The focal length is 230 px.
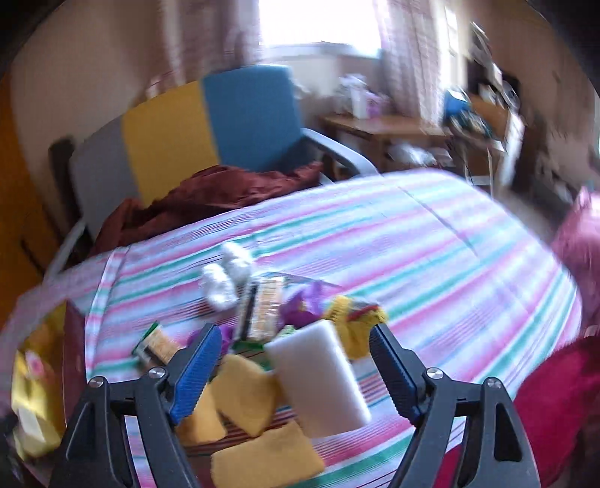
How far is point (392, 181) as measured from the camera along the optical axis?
476 millimetres

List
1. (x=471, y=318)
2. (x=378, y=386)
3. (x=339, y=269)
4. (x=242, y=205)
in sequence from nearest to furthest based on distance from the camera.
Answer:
(x=378, y=386)
(x=471, y=318)
(x=339, y=269)
(x=242, y=205)

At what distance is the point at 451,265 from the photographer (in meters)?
0.28

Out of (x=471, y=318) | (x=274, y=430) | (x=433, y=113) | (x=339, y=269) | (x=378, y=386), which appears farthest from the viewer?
(x=433, y=113)

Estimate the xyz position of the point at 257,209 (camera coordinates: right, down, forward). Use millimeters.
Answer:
(-74, -105, 449)

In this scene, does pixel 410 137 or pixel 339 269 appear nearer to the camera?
pixel 339 269

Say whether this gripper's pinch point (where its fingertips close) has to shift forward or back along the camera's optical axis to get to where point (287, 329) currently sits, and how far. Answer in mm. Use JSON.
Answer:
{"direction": "forward", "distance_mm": 83}

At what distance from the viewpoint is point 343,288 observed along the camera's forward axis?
0.29 m

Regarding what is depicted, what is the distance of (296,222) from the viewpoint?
1.318 feet

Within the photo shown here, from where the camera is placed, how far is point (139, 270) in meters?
0.37

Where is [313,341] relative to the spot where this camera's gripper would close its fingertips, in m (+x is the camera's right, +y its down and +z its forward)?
(0.013, 0.023, 0.035)

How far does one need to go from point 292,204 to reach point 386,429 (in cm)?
40.5

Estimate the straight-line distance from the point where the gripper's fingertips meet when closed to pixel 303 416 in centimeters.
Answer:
9.4

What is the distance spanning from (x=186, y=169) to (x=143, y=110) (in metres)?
0.36

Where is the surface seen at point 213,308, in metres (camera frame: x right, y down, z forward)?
(-0.102, 0.058, 0.275)

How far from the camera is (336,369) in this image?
0.15 m

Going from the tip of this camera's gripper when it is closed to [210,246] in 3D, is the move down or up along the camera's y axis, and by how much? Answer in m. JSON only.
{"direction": "up", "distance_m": 0.064}

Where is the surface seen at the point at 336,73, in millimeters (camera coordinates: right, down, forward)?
(241, -1073, 970)

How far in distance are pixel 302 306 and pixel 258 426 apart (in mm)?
125

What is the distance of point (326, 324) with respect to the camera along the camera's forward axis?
0.17 meters

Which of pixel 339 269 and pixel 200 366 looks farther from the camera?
pixel 339 269

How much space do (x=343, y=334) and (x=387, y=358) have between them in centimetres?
12.0

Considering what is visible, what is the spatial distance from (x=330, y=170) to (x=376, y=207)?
98.1 centimetres

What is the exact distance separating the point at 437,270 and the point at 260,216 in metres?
0.32

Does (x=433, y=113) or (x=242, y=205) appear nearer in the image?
(x=242, y=205)

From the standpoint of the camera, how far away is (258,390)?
0.17 metres

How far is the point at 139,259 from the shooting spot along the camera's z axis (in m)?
0.39
